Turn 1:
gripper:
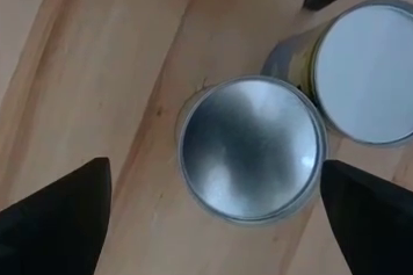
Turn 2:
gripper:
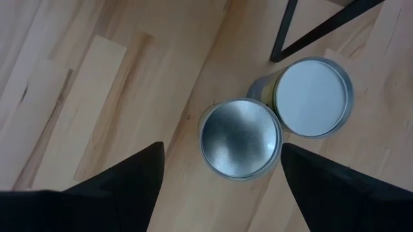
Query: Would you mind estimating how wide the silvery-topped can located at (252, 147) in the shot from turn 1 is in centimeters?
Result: 6.9 cm
